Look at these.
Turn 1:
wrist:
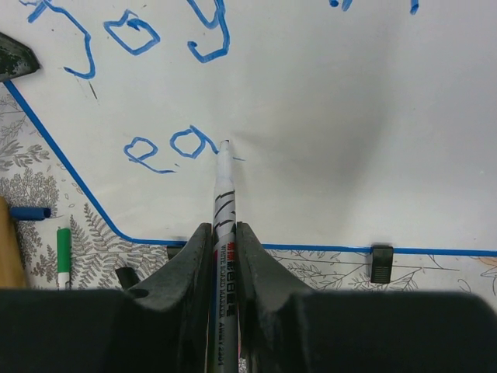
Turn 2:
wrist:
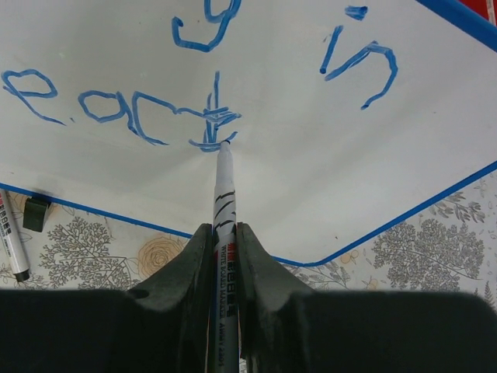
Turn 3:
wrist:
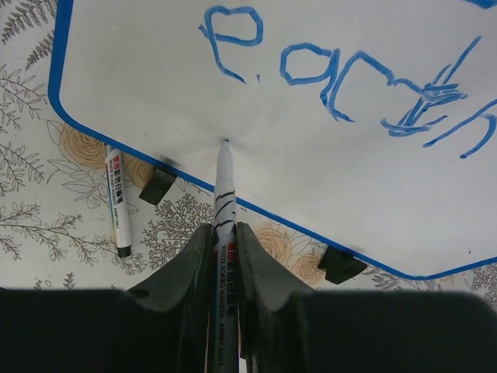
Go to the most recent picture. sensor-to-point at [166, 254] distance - 0.23 meters
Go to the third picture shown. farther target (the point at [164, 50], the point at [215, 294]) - The point at [164, 50]
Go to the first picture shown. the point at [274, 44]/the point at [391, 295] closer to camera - The point at [391, 295]
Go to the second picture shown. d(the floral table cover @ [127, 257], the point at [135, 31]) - 0.19 meters
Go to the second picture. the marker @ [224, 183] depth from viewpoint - 0.16 meters
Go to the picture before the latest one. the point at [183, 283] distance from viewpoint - 0.08 meters
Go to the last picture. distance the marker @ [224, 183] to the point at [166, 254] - 0.11 meters
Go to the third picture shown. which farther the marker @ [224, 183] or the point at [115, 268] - The point at [115, 268]
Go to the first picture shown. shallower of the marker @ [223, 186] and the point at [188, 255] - The point at [188, 255]
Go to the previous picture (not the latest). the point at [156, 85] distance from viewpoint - 0.15 meters
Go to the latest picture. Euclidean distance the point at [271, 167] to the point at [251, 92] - 0.05 meters
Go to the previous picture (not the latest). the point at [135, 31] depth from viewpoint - 0.13 meters
